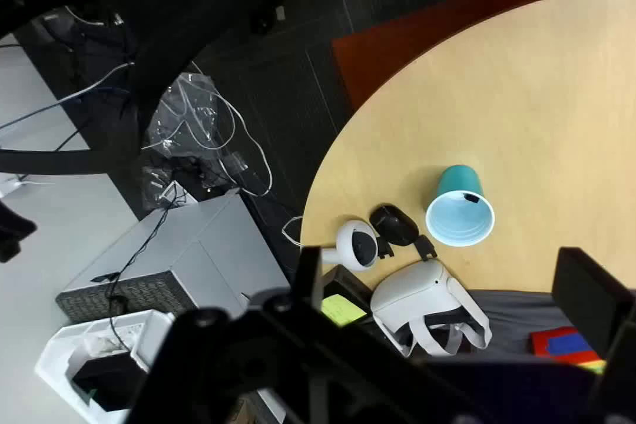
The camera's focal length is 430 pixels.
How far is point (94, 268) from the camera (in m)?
1.432
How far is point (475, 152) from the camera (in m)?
0.671
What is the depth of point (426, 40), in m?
1.199
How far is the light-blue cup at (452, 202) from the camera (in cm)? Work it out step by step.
Physical size ≈ 11.2 cm
Opposite edges: (441, 177), (472, 244)
Size in the image = √((472 - 441)² + (244 - 177)²) = 74 px
Depth = focal length · physical size / size in the image = 430 · 11.2 / 74 = 65.1 cm
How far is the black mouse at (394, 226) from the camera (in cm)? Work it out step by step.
Physical size ≈ 8.9 cm
Opposite edges: (374, 210), (413, 241)
Size in the image = √((413 - 374)² + (241 - 210)²) = 50 px
Depth = focal length · physical size / size in the image = 430 · 8.9 / 50 = 76.5 cm
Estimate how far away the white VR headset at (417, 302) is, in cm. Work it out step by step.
Physical size ≈ 18.5 cm
Opposite edges: (394, 273), (456, 351)
Size in the image = √((456 - 394)² + (351 - 273)²) = 100 px
Depth = focal length · physical size / size in the image = 430 · 18.5 / 100 = 79.5 cm
